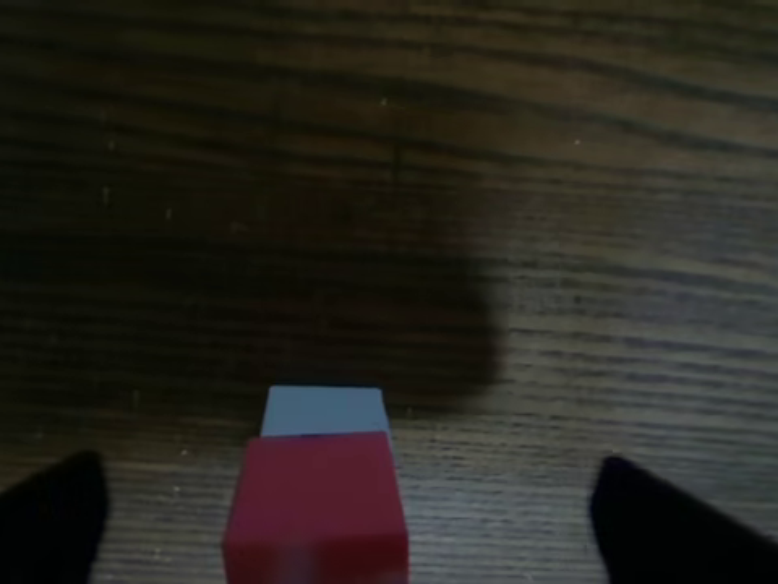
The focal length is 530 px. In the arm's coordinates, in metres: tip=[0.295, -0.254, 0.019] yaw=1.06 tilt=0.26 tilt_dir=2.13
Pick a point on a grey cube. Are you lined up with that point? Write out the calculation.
Grey cube: pixel (324, 411)
Spot straight below the gripper: (343, 487)
Gap right in the image ≈ -0.004 m
Gap up in the image ≈ 0.007 m
Image right, in the arm's axes = (cos(yaw), sin(yaw)) = (cos(1.06), sin(1.06)) = (0.489, 0.872)
Image up, in the arm's axes = (-sin(yaw), cos(yaw)) = (-0.872, 0.489)
Move = gap right * image right + gap up * image up = -0.004 * (0.489, 0.872) + 0.007 * (-0.872, 0.489) = (-0.008, 0.000) m
New position = tip + move = (0.295, -0.254) + (-0.008, 0.000) = (0.287, -0.254) m
Distance to move = sqrt((-0.008)^2 + 0.000^2) = 0.008 m
Lined up (within 0.02 m)? 0.008 < 0.02, so yes
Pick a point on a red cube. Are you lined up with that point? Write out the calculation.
Red cube: pixel (315, 516)
Spot straight below the gripper: (343, 487)
Gap right in the image ≈ -0.005 m
Gap up in the image ≈ 0.007 m, ignoring height (the point only appears below the landing spot because of the viewpoint)
Image right, in the arm's axes = (cos(yaw), sin(yaw)) = (cos(1.06), sin(1.06)) = (0.489, 0.872)
Image up, in the arm's axes = (-sin(yaw), cos(yaw)) = (-0.872, 0.489)
Move = gap right * image right + gap up * image up = -0.005 * (0.489, 0.872) + 0.007 * (-0.872, 0.489) = (-0.009, -0.001) m
New position = tip + move = (0.295, -0.254) + (-0.009, -0.001) = (0.286, -0.255) m
Distance to move = sqrt((-0.009)^2 + (-0.001)^2) = 0.009 m
Lined up (within 0.02 m)? 0.009 < 0.02, so yes
